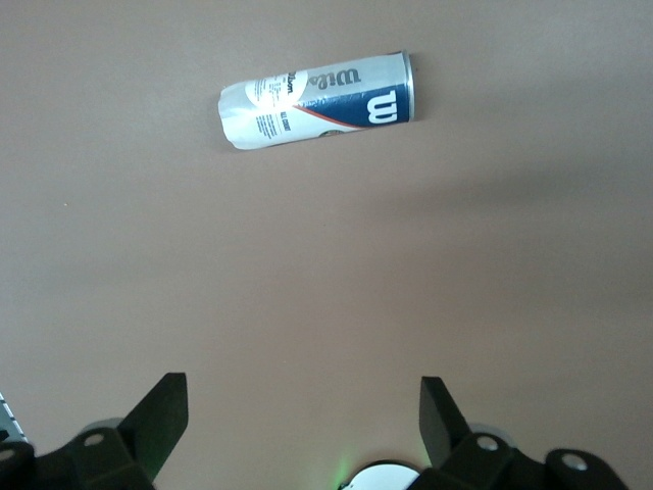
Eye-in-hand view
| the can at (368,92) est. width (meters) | 0.070 |
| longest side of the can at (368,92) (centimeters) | 20.9 |
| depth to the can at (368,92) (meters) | 0.408 |
